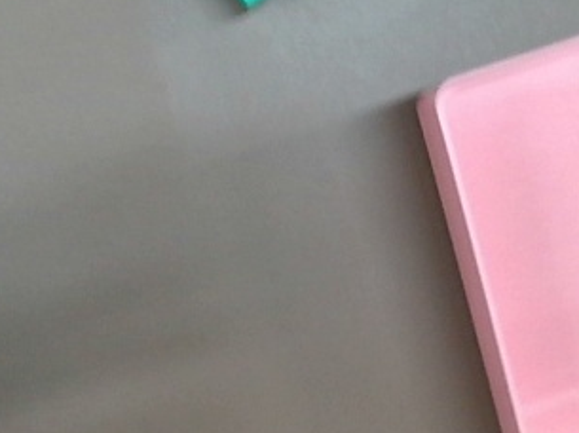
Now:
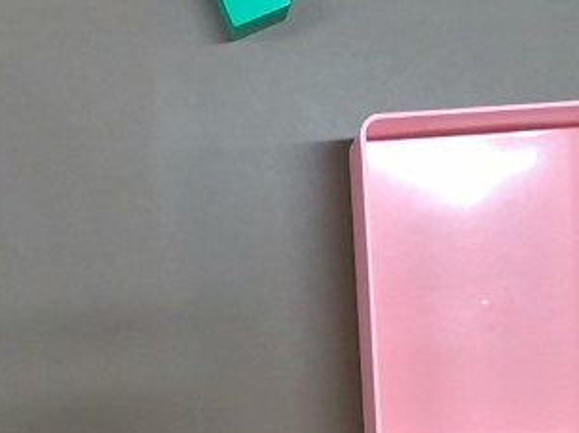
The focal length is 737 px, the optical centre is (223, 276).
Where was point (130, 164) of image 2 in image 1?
[164, 189]
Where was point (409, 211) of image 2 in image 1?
[507, 167]
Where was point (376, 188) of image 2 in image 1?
[464, 152]
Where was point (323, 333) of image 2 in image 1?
[430, 323]
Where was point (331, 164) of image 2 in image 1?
[398, 129]
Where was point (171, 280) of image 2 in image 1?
[244, 305]
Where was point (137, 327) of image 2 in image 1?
[219, 364]
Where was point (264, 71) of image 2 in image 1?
[294, 39]
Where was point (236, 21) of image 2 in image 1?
out of view
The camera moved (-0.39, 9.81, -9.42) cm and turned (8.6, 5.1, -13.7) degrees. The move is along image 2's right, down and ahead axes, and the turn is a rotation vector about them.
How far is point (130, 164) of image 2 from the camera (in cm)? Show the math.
Same point in image 1: (164, 189)
Lens distortion: small
Without the rotation = (164, 189) rotated by (-8.6, -5.1, 13.7) degrees = (108, 279)
Shift in y = 279 − 164 = 115 px
Pixels from centre = 279 − 276 = 3 px
Depth = (focal length × move down − pixels from centre × move ahead) ÷ shift = (737 × 9.81 − 3 × (-9.42)) ÷ 115 = (7229.97 − (-28.26)) ÷ 115 = 7258.23 ÷ 115 = 63.1 cm
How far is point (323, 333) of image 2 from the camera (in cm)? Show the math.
Same point in image 1: (430, 323)
Lens distortion: small
Without the rotation = (430, 323) rotated by (-8.6, -5.1, 13.7) degrees = (335, 474)
Shift in y = 474 − 333 = 141 px
Pixels from centre = 474 − 276 = 198 px
Depth = (focal length × move down − pixels from centre × move ahead) ÷ shift = (737 × 9.81 − 198 × (-9.42)) ÷ 141 = (7229.97 − (-1865.16)) ÷ 141 = 9095.13 ÷ 141 = 64.5 cm
